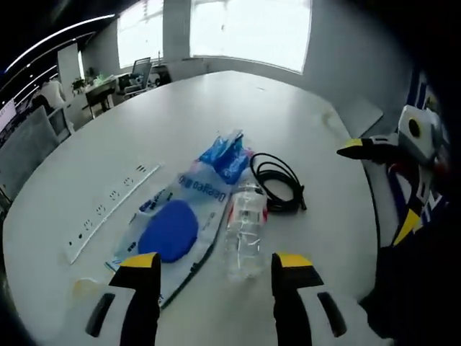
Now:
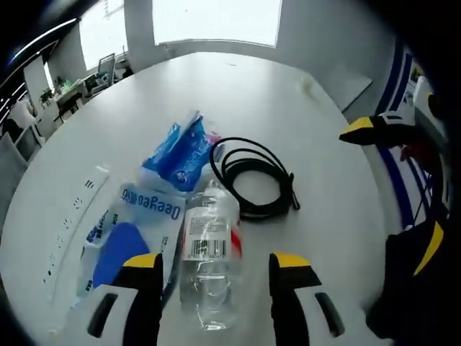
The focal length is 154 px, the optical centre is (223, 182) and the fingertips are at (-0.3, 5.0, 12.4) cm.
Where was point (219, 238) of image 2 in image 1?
[255, 210]
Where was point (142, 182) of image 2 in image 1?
[199, 173]
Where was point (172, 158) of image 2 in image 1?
[221, 160]
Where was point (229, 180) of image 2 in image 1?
[261, 181]
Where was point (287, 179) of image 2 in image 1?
[299, 188]
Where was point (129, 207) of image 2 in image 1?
[183, 190]
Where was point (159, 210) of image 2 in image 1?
[209, 194]
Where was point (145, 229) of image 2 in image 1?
[195, 206]
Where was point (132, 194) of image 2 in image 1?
[188, 180]
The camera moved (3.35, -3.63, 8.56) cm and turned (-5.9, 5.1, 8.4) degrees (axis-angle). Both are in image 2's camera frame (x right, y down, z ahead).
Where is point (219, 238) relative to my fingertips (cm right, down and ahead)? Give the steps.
In image 1: (255, 210)
Lens distortion: small
With the camera's turn undone = (255, 210) rotated by (5.9, -5.1, -8.4) degrees = (243, 190)
Shift in y = 190 - 238 = -48 px
Pixels from centre = 190 - 182 = 8 px
Depth = (focal length × move down - pixels from centre × move ahead) / shift = (154 × (-3.63) - 8 × 8.56) / (-48) = (-559.02 - 68.48) / (-48) = -627.5 / (-48) = 13.1 cm
Right of the camera ≈ -0.4 cm
Down from the camera ≈ 5.0 cm
Offset = (right, down, depth) - fingertips = (-0.4, 5.0, 13.1) - (-0.3, 5.0, 12.4) = (-0.1, 0.0, 0.7) cm
Between the fingers? maybe
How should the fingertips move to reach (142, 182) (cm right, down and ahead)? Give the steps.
In image 1: (199, 173)
Lens distortion: too large to triangulate
Estimated depth ≈ 18.4 cm
Right of the camera ≈ -10.6 cm
Down from the camera ≈ 0.0 cm
Offset = (right, down, depth) - fingertips = (-10.6, 0.0, 18.4) - (-0.3, 5.0, 12.4) = (-10.3, -5.0, 6.0) cm
Between the fingers? no
